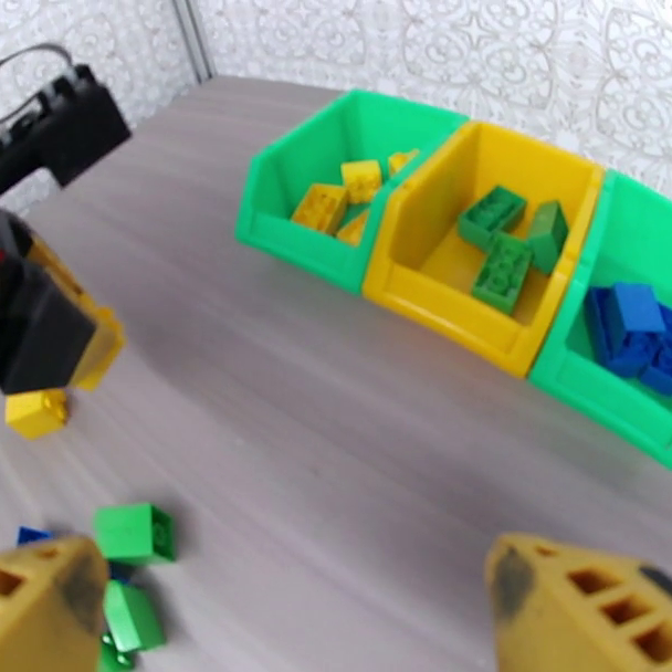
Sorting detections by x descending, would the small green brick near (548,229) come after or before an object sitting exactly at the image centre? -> before
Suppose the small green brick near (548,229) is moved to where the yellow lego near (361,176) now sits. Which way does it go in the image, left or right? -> left
